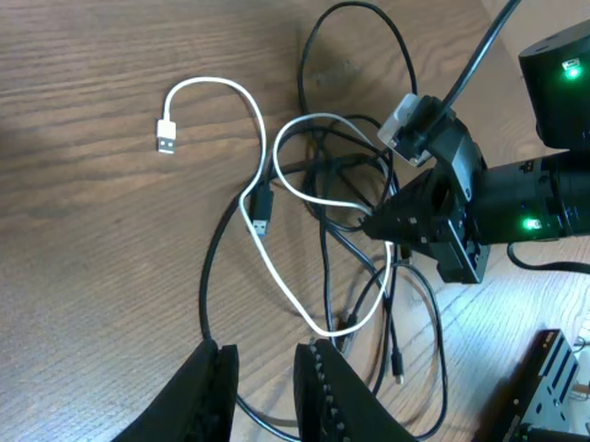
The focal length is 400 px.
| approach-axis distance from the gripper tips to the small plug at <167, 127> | 248 millimetres |
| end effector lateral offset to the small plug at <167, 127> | left by 79 millimetres |
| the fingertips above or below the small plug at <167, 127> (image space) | below |
